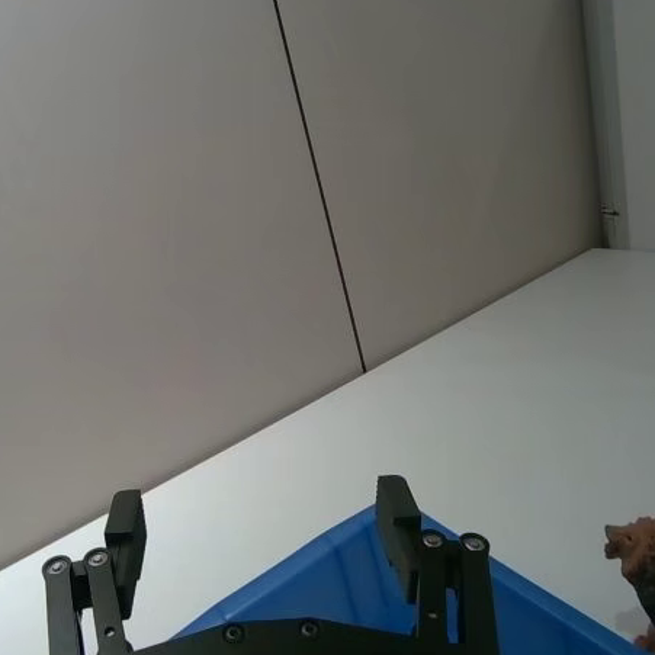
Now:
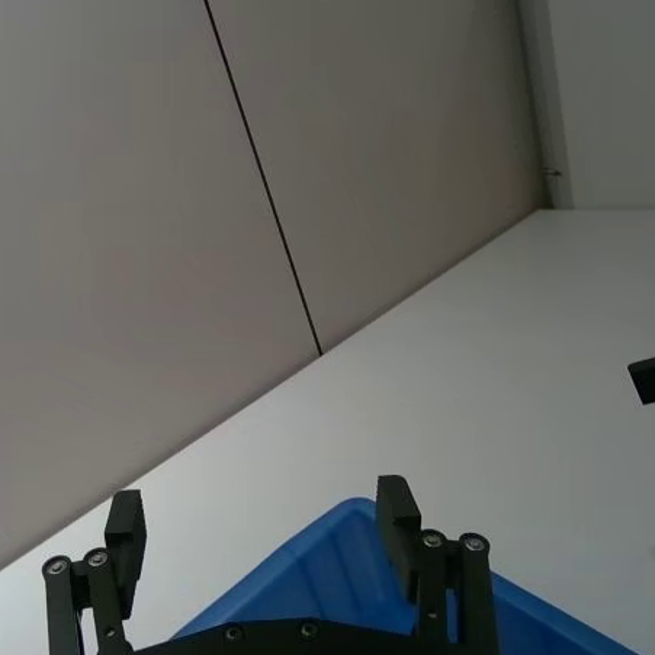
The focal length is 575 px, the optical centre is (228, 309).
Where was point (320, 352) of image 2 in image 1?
[364, 369]
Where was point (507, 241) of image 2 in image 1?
[559, 277]
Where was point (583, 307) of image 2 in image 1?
[631, 345]
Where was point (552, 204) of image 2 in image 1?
[608, 243]
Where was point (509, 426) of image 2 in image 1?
[546, 453]
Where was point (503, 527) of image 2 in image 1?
[533, 547]
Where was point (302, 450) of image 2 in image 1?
[340, 460]
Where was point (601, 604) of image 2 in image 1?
[627, 626]
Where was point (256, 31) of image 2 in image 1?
[325, 59]
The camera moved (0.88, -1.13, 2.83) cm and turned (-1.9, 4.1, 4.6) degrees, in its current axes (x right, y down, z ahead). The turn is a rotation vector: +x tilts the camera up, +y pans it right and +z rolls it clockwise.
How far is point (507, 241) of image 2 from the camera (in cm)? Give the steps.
Same point in image 1: (559, 277)
Lens distortion: small
With the camera's turn undone = (559, 277) rotated by (1.9, -4.1, -4.6) degrees = (503, 235)
Parallax in y = 235 - 241 = -6 px, too small to triangulate
Depth by eye ≈ 74.3 cm
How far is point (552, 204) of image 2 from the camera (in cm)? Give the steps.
Same point in image 1: (608, 243)
Lens distortion: small
With the camera's turn undone = (608, 243) rotated by (1.9, -4.1, -4.6) degrees = (546, 199)
Parallax in x = 546 - 552 = -6 px, too small to triangulate
Depth by eye ≈ 79.1 cm
